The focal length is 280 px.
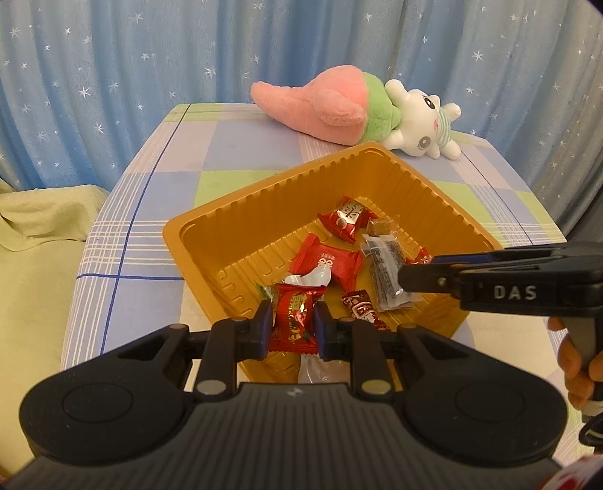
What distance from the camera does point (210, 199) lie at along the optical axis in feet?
1.12

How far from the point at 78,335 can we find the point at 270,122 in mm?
461

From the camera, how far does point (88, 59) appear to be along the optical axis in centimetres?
42.5

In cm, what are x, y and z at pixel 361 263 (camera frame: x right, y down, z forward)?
(6.8, 2.4, 27.9)

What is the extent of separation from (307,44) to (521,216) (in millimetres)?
606

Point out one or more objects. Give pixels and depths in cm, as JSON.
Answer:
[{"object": "red candy", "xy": [294, 320], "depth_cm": 14.3}]

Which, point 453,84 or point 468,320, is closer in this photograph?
point 468,320

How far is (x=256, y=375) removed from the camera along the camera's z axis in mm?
151

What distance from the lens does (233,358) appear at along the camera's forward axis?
0.245ft

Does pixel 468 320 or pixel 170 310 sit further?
pixel 468 320

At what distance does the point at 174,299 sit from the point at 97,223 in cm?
16.1

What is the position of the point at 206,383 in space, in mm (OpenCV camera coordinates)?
(-22, 36, 61)

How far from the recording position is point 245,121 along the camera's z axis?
495 mm

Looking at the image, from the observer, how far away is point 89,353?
7.72 inches

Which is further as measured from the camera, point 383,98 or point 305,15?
point 305,15

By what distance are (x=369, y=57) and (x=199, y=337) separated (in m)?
0.61

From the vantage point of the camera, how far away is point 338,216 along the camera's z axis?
0.30m

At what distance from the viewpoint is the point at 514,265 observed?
0.370 ft
